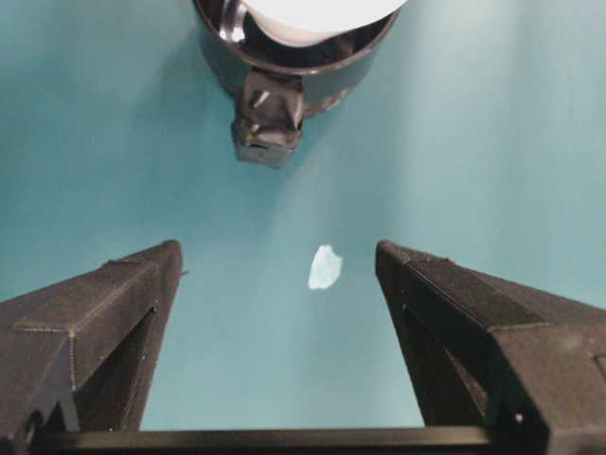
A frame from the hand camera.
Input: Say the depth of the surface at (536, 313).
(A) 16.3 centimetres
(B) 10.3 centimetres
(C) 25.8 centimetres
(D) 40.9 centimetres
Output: (B) 10.3 centimetres
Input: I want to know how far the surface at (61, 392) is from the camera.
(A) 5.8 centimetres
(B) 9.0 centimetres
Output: (B) 9.0 centimetres
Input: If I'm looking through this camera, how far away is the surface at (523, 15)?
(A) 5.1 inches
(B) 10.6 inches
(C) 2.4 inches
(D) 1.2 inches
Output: (B) 10.6 inches
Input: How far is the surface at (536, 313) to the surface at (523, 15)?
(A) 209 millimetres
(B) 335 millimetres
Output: (A) 209 millimetres
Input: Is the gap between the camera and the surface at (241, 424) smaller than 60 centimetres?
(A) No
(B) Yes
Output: (B) Yes
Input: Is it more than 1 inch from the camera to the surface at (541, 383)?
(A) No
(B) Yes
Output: (B) Yes
